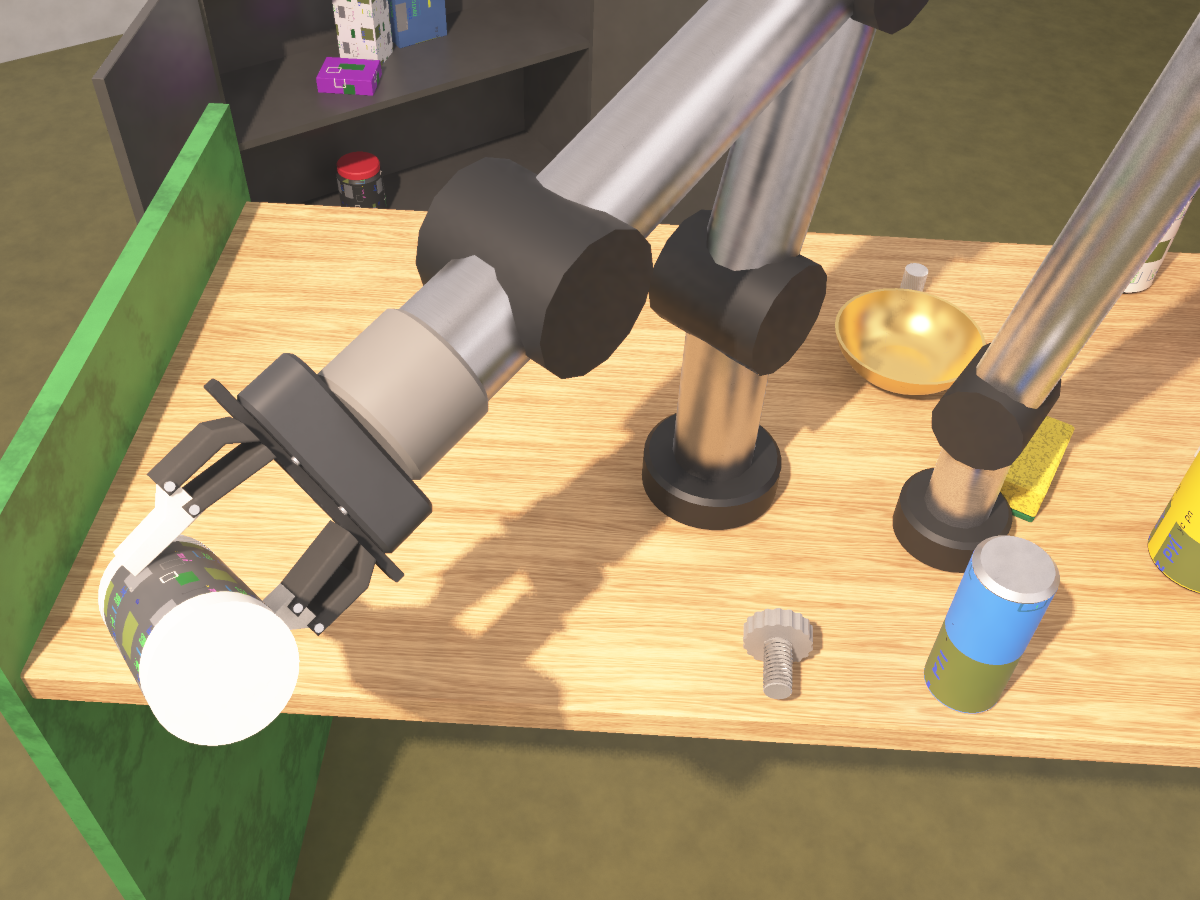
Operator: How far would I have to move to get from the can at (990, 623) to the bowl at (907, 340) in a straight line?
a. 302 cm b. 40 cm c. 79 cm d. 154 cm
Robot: b
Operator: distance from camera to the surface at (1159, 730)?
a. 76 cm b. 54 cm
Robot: a
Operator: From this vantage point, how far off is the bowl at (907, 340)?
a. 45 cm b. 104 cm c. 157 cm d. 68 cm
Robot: b
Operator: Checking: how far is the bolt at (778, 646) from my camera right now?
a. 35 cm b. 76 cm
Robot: b
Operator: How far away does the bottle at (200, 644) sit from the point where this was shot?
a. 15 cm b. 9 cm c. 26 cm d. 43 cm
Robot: d
